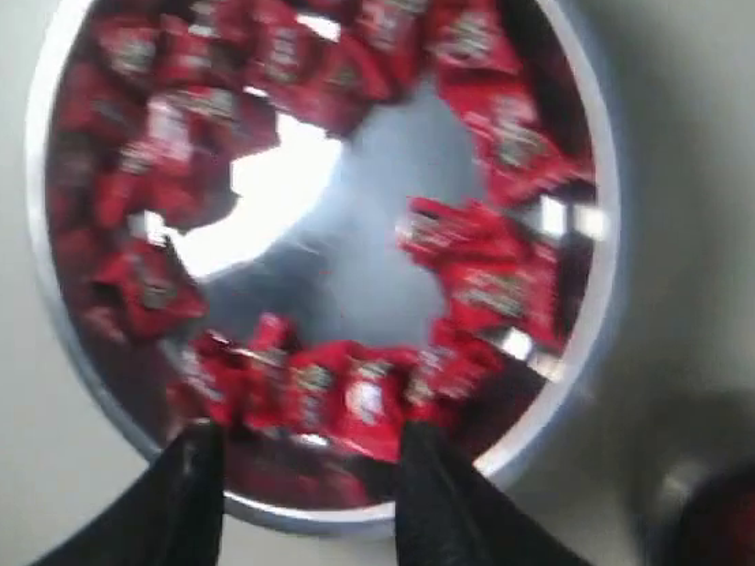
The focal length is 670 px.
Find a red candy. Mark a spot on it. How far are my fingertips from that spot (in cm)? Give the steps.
Where the fingertips would meet: pixel (313, 467), depth: about 12.0 cm
Red candy: pixel (160, 298), depth: about 28.7 cm
Ahead = object depth - fingertip depth = 28.7 - 12.0 = 16.7 cm
Right of the fingertips: about -6.7 cm
Down from the fingertips: about -2.8 cm
Straight-line distance = sqrt(ahead^2 + right^2 + down^2) = sqrt(16.7^2 + (-6.7)^2 + (-2.8)^2) = 18.2 cm
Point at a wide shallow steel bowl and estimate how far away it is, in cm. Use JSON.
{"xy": [305, 250], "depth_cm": 27.6}
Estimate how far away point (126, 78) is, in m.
0.28
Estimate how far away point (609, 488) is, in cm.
23.5
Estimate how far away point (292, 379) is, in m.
0.26
